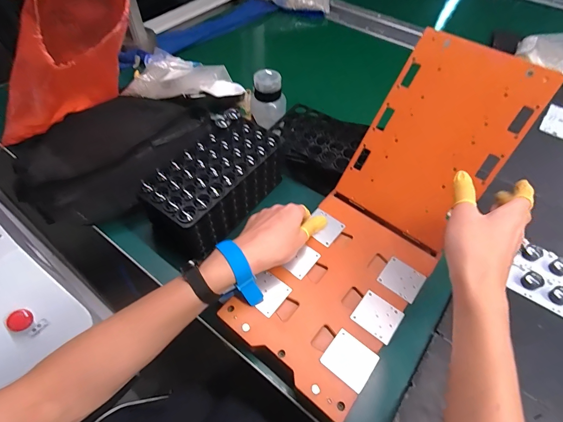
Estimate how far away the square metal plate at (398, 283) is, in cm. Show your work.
Endpoints: (383, 268), (419, 291)
Physical size: about 5.3 cm
Size in pixels = sqrt((419 - 383)^2 + (291 - 268)^2) = 43 px
Focal length: about 320 px
Distance = focal length * physical size / size in pixels = 320 * 5.3 / 43 = 39.4 cm
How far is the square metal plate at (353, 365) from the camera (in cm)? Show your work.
Endpoints: (328, 346), (369, 377)
Physical size: about 5.5 cm
Size in pixels = sqrt((369 - 328)^2 + (377 - 346)^2) = 51 px
Distance = focal length * physical size / size in pixels = 320 * 5.5 / 51 = 34.5 cm
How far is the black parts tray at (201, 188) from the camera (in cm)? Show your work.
Endpoints: (161, 237), (274, 134)
Physical size: about 22.3 cm
Size in pixels = sqrt((274 - 161)^2 + (237 - 134)^2) = 153 px
Distance = focal length * physical size / size in pixels = 320 * 22.3 / 153 = 46.6 cm
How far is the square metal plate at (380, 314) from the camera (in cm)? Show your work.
Endpoints: (357, 304), (396, 330)
Physical size: about 5.3 cm
Size in pixels = sqrt((396 - 357)^2 + (330 - 304)^2) = 47 px
Distance = focal length * physical size / size in pixels = 320 * 5.3 / 47 = 36.1 cm
